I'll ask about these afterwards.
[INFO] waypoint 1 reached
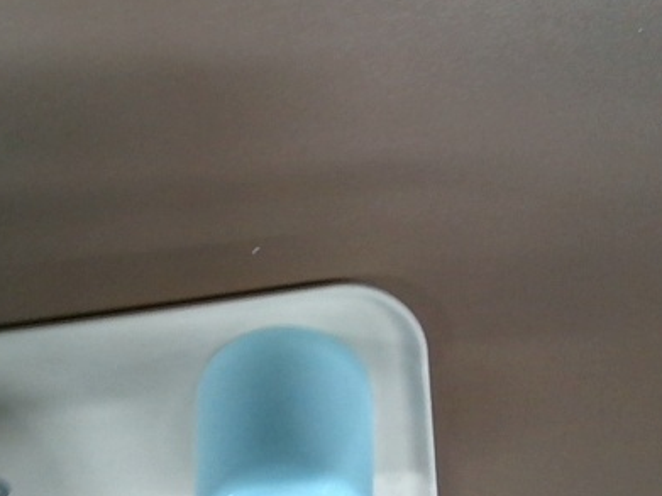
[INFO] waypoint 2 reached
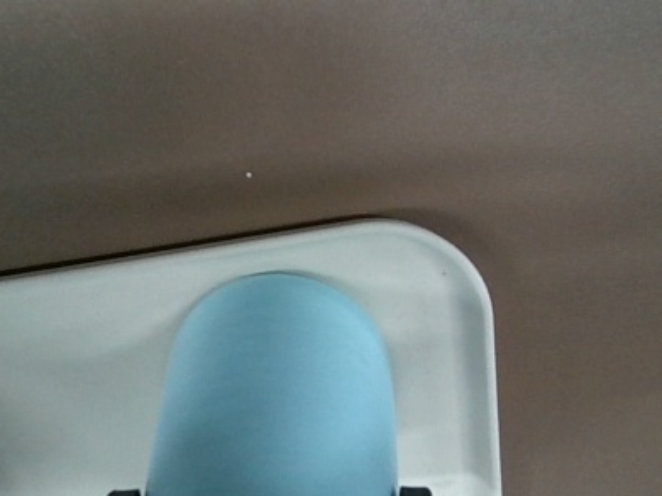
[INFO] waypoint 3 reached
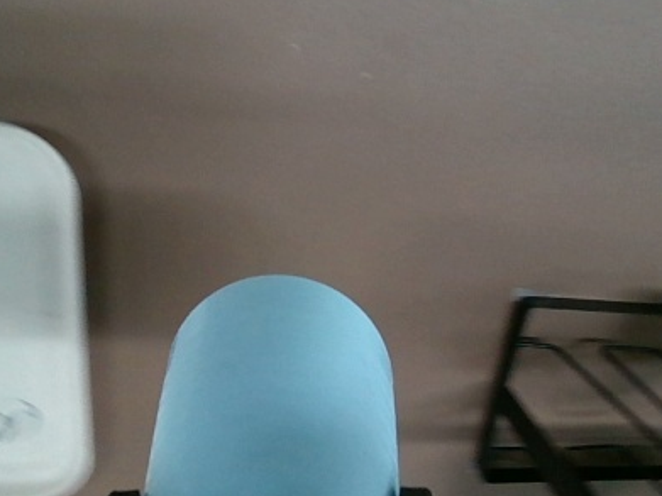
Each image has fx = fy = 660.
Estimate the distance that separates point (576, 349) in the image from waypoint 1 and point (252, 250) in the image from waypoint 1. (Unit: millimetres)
Best guess: 149 mm.
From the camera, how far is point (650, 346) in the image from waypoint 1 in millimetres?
Close to 295 mm.
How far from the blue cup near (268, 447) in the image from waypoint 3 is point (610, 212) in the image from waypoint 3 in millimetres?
That's roughly 314 mm.
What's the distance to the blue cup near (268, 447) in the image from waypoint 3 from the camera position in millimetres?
The camera is 136 mm from the blue cup near (268, 447) in the image from waypoint 3.
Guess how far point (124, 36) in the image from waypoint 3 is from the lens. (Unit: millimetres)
Close to 306 mm.
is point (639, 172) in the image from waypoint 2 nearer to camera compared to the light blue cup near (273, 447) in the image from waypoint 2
no
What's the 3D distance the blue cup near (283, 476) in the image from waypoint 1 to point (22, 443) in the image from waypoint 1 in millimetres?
I'd say 154 mm.
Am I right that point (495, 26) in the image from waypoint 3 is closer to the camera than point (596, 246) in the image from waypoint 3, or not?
yes
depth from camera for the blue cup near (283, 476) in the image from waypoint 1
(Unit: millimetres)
It's roughly 185 mm from the lens.
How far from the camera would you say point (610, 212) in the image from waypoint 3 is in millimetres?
Approximately 388 mm.
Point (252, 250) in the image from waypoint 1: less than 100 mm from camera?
no
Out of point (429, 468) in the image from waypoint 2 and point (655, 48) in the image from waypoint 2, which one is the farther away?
Point (429, 468) in the image from waypoint 2 is further.
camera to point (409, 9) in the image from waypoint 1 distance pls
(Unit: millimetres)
About 243 mm from the camera.
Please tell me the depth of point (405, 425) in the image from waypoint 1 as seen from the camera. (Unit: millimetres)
Roughly 292 mm from the viewpoint.
